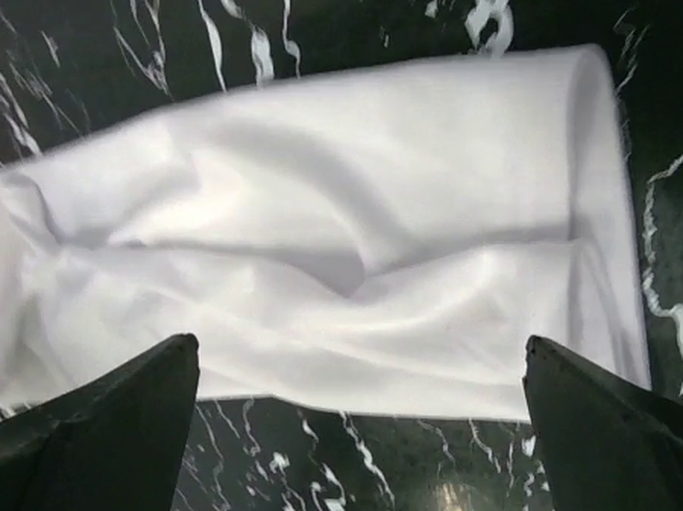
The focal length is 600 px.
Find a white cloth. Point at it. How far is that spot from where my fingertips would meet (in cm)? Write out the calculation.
Where the fingertips would meet: at (357, 351), depth ≈ 14.9 cm
White cloth: at (363, 237), depth ≈ 25.8 cm
Forward = object depth − fingertip depth = 25.8 − 14.9 = 10.9 cm
Right of the fingertips ≈ 0.1 cm
Down from the fingertips ≈ -3.5 cm
Distance = √(forward² + right² + down²) = √(10.9² + 0.1² + (-3.5)²) = 11.4 cm
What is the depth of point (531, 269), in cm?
21.4
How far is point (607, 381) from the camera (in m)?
0.11
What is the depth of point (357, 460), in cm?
34.2
